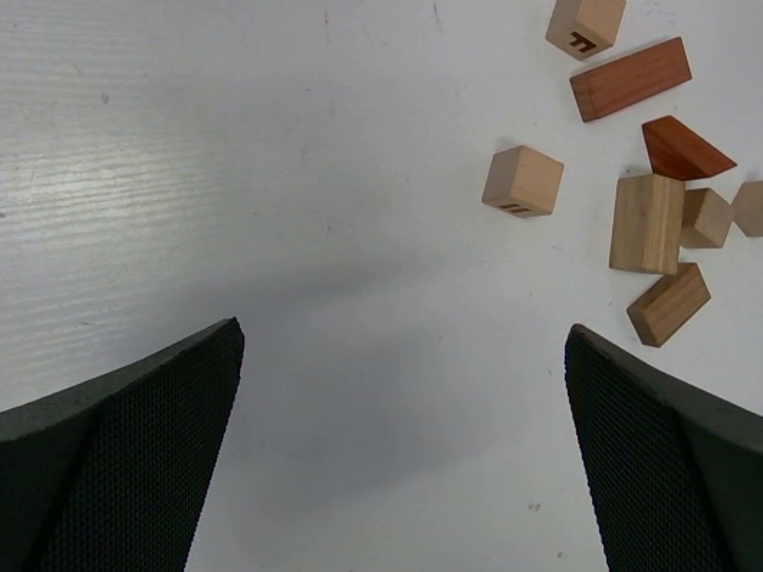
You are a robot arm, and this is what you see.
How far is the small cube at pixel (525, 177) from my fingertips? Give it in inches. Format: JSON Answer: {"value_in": 7.0}
